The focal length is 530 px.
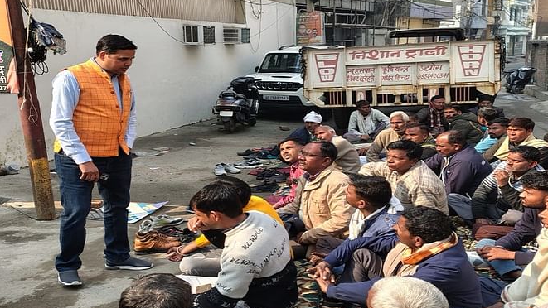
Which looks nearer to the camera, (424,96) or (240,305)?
(240,305)

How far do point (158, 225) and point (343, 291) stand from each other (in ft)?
8.48

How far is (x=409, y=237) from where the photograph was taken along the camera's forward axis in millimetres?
2673

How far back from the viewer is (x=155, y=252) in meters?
4.47

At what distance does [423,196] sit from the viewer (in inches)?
163

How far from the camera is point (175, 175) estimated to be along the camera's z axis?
24.3ft

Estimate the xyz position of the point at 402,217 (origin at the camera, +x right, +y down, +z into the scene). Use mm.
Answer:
(658, 325, 2735)

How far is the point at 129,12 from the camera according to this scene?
9.95 metres

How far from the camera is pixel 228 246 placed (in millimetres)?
2791

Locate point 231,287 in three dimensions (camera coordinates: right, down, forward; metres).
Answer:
(-0.22, 0.71, 2.79)

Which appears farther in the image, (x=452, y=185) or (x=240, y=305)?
(x=452, y=185)

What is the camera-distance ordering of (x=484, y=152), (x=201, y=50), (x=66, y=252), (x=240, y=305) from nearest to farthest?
(x=240, y=305), (x=66, y=252), (x=484, y=152), (x=201, y=50)

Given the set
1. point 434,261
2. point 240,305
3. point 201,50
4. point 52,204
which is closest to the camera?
point 434,261

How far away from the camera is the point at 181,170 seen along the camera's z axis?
767 centimetres

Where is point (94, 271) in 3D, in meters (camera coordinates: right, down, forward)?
(-1.37, 0.90, 4.02)

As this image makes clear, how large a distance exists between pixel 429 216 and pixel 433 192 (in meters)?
1.58

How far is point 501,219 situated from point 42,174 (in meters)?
4.24

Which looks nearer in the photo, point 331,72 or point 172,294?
point 172,294

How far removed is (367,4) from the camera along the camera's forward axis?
23972mm

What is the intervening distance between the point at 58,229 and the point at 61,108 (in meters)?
1.97

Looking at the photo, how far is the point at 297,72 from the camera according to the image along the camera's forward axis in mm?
12522

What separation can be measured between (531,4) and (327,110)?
63.6 m

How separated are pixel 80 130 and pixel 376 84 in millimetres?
6618
